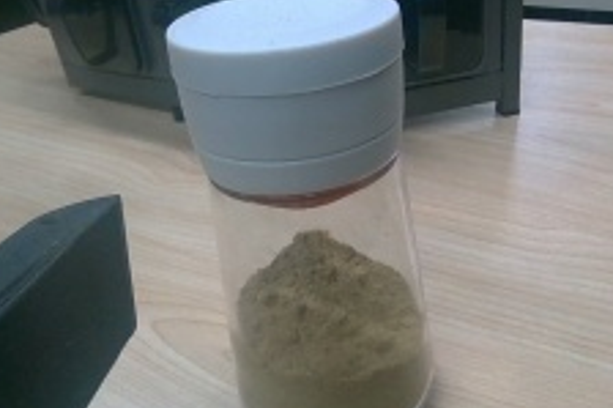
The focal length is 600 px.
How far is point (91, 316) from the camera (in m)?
0.079
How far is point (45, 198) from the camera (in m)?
0.372
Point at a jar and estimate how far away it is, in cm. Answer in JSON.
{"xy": [283, 56], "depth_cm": 12.2}
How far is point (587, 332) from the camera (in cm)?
23.2
